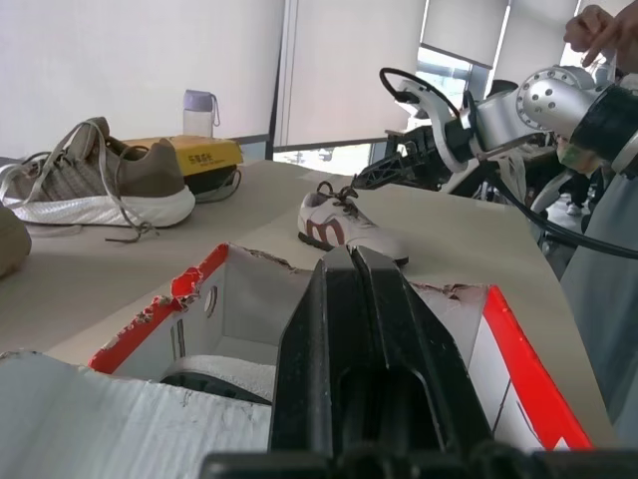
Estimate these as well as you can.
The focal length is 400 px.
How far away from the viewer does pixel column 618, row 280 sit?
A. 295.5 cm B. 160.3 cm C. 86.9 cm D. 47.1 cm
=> C
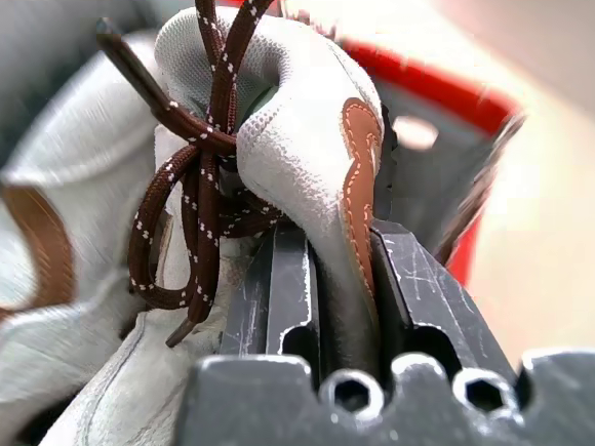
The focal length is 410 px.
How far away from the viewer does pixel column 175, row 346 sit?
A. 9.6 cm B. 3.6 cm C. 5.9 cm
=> A
